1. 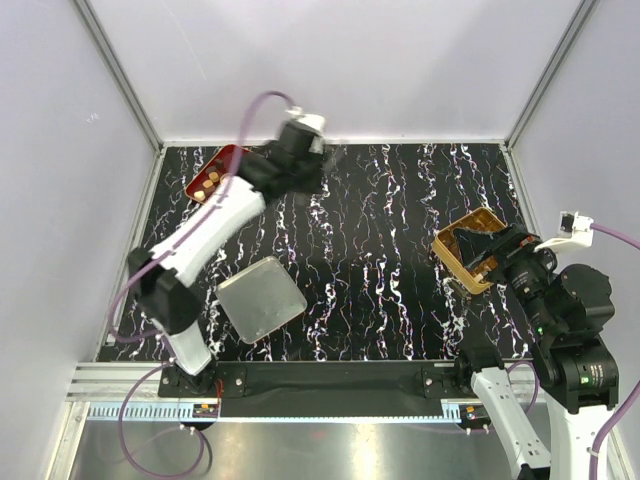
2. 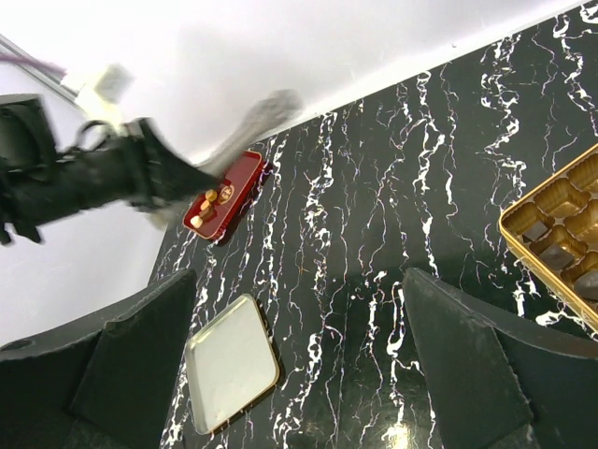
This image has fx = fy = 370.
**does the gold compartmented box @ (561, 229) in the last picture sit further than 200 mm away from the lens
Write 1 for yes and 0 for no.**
1

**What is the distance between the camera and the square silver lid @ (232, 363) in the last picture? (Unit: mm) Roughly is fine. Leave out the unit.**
644

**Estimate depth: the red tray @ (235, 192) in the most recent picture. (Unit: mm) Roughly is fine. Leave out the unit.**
889

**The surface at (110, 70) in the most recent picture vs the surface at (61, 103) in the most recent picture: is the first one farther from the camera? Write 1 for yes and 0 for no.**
0

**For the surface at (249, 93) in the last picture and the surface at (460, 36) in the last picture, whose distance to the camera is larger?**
surface at (249, 93) in the last picture

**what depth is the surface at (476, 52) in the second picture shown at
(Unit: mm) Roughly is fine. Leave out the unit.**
650

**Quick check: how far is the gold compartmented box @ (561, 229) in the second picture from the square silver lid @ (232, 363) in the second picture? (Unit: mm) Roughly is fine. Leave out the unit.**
534

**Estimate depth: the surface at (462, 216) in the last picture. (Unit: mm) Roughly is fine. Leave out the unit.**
523

